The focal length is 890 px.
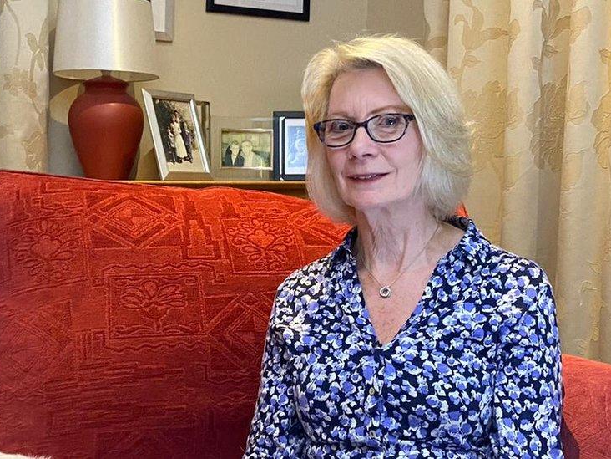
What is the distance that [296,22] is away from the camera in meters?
3.23

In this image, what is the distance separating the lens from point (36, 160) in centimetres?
266

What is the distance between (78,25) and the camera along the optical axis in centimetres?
251

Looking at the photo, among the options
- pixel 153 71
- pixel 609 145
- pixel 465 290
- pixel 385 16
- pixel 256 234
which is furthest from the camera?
pixel 385 16

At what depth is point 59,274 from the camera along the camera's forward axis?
1476 millimetres

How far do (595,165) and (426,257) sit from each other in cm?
94

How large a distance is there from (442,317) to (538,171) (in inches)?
46.2

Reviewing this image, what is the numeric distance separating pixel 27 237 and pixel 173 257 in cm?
24

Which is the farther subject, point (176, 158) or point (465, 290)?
point (176, 158)

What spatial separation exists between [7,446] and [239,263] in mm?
485

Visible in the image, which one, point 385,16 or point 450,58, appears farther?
point 385,16

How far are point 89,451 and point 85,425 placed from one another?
1.6 inches

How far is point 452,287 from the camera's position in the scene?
1.34 metres

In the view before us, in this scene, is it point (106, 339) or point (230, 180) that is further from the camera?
point (230, 180)

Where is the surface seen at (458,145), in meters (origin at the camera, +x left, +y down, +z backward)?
(-0.24, -0.13, -1.42)

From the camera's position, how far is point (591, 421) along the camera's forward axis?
4.24ft

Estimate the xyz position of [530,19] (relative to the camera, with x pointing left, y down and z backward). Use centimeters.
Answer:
(-59, -55, -234)

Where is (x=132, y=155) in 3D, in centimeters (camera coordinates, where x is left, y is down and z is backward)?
(53, -22, -271)

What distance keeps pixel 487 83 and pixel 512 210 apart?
42 centimetres

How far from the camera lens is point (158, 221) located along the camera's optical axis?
157 cm

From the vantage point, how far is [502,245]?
8.01 ft

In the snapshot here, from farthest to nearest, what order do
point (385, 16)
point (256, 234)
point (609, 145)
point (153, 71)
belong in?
1. point (385, 16)
2. point (153, 71)
3. point (609, 145)
4. point (256, 234)

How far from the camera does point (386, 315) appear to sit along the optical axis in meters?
1.39
